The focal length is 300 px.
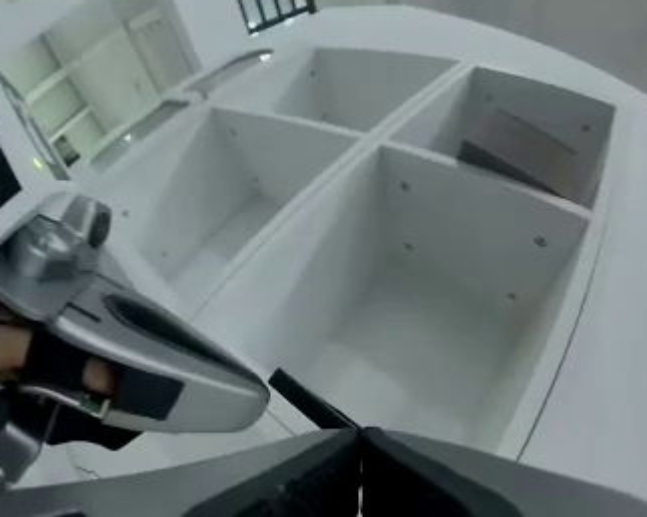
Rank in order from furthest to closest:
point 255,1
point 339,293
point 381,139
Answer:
point 255,1 > point 339,293 > point 381,139

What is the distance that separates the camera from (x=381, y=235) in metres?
0.50

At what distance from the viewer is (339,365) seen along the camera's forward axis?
0.48 meters

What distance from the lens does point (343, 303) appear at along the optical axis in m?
0.49

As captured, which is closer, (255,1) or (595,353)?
(595,353)

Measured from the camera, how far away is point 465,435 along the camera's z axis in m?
0.36

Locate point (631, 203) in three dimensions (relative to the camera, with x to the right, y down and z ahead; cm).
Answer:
(72.2, -14.3, 50.5)

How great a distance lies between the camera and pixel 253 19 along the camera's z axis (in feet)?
8.07

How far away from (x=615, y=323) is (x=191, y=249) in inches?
36.14

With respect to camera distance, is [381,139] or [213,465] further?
[381,139]

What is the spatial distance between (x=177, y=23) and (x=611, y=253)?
289.6 centimetres

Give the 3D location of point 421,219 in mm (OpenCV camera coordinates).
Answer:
(146, -59, 436)

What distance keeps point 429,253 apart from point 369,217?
12.8 cm

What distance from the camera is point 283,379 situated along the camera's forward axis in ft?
0.75

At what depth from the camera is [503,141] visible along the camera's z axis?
30.4 cm

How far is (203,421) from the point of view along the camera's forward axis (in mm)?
120

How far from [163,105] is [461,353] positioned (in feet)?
2.98

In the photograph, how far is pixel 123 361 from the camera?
0.317 feet

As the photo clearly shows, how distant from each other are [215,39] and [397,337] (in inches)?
108.02

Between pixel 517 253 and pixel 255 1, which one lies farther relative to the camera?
pixel 255 1

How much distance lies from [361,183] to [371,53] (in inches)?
18.46

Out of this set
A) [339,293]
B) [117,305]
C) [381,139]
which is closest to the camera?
[117,305]

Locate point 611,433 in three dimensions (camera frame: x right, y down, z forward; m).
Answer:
(0.433, 0.267, 0.298)
